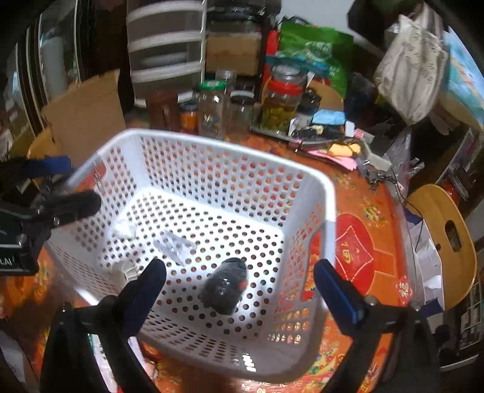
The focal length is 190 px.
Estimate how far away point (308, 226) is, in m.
0.198
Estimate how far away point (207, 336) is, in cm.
17.1
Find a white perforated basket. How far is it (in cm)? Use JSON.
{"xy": [230, 151], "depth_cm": 21.8}
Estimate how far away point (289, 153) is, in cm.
42.5
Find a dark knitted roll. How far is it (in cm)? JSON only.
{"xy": [225, 290], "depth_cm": 19.6}
